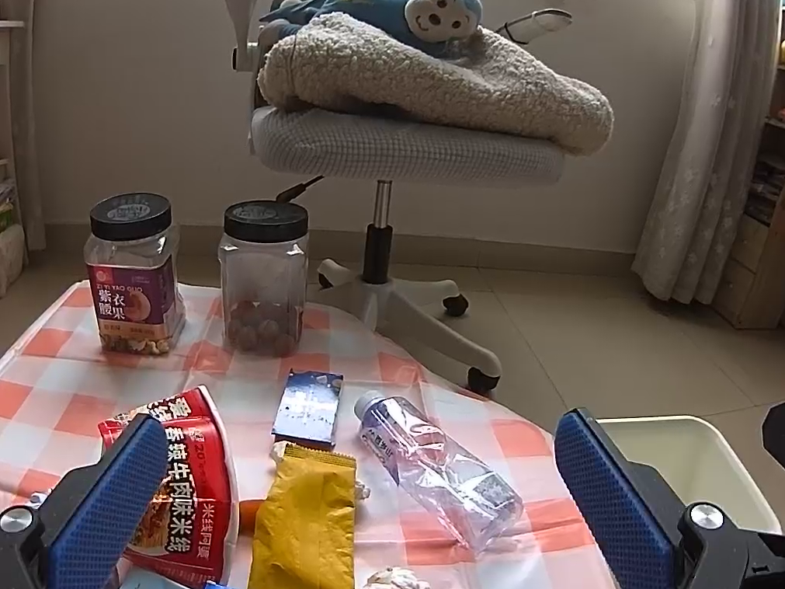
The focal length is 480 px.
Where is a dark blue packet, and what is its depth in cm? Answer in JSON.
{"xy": [308, 406], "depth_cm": 44.2}
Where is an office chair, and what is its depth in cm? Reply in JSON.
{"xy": [394, 143], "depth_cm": 57.4}
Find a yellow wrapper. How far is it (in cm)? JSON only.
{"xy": [305, 528], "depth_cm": 31.3}
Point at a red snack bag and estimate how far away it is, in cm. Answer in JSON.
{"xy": [185, 489], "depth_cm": 27.0}
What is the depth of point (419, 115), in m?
0.61
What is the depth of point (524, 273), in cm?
149.2
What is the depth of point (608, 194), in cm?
143.6
